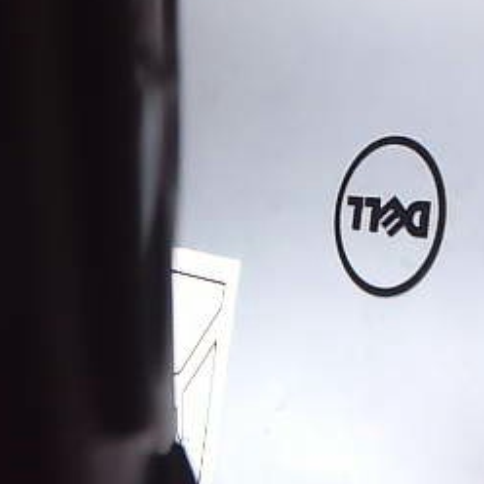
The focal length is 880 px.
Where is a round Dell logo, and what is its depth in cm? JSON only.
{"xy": [389, 201], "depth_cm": 22.0}
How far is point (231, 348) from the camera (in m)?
0.272
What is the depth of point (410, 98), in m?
0.220
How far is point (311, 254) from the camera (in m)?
0.245
